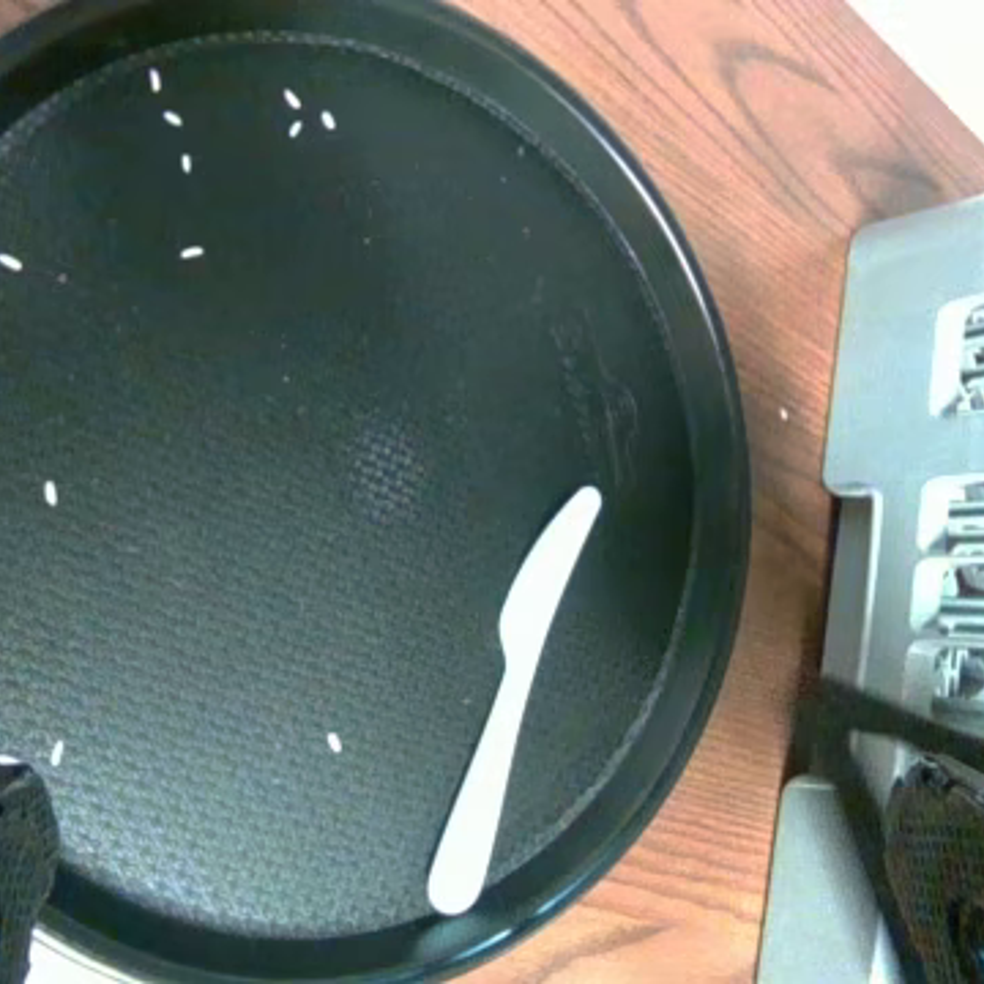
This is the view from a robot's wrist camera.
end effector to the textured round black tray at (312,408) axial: 23 cm.
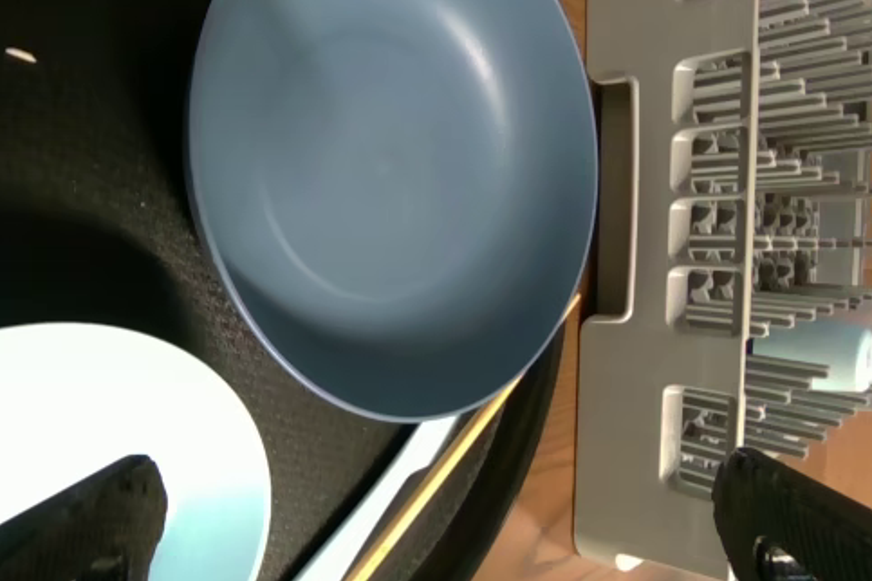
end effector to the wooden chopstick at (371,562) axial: 11 cm.
